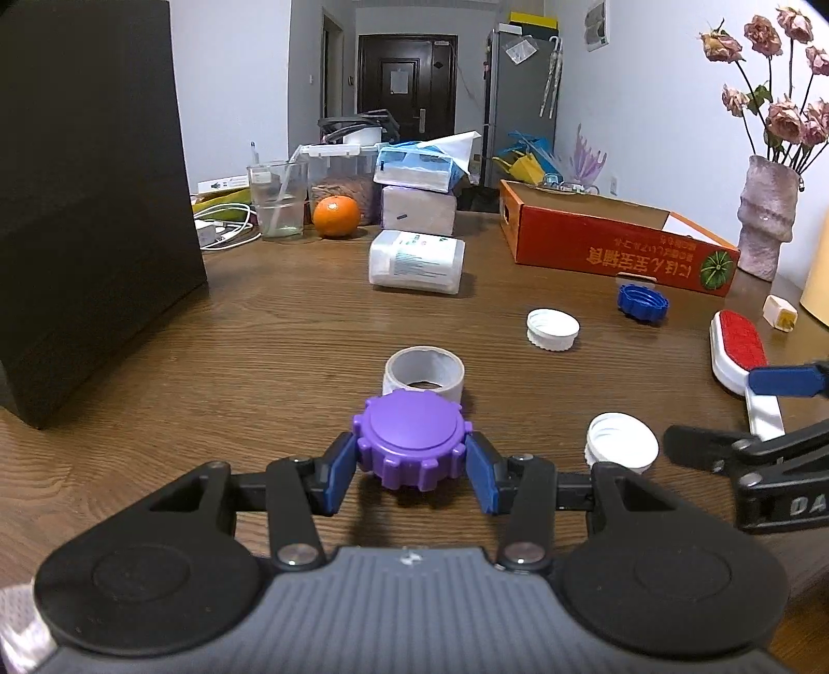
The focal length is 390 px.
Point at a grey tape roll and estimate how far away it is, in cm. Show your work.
Location: (423, 372)
Edges: (384, 367), (464, 377)
Size in pixels = sqrt((464 - 384)^2 + (377 - 367)^2) = 81 px
Actual size ≈ 4.4 cm
Distance = focal length * actual size / size in pixels = 390 * 4.4 / 81 = 21.2 cm
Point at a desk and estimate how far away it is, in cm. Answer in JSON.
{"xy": [289, 342], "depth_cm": 27.9}
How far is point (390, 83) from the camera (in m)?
3.87
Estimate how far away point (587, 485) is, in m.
0.09
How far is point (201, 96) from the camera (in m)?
2.12
